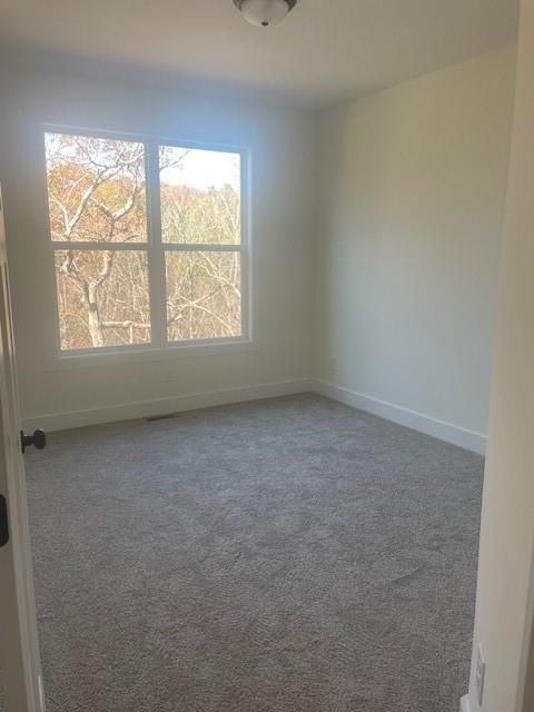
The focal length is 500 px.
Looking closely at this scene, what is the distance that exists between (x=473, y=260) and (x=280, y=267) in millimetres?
1918

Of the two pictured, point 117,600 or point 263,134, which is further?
point 263,134

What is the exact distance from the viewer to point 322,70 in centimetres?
360

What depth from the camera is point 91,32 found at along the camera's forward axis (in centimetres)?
298

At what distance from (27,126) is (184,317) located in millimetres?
1890

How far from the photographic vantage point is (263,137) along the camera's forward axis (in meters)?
4.59

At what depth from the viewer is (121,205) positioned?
4.14 m

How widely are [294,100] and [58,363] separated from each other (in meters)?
3.01

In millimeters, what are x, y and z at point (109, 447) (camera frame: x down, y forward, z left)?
(675, 3670, 1157)

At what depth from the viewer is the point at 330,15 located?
2730 mm

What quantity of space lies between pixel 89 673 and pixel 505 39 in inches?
153

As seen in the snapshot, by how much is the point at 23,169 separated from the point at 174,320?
1.65 m

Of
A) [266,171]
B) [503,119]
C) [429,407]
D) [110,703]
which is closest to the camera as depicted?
[110,703]

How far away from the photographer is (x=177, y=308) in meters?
4.50

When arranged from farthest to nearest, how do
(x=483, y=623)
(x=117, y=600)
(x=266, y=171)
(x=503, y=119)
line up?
1. (x=266, y=171)
2. (x=503, y=119)
3. (x=117, y=600)
4. (x=483, y=623)

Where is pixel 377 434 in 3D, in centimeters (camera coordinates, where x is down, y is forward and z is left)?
(62, 397, -88)

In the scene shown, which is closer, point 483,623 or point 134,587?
point 483,623

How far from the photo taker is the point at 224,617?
192 cm

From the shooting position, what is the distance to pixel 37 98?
3.62 meters

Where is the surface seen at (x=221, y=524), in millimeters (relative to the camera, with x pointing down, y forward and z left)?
(879, 2604, 235)

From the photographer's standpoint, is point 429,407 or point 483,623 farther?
point 429,407

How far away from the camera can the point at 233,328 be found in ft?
15.9

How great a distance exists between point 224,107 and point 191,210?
3.03 ft
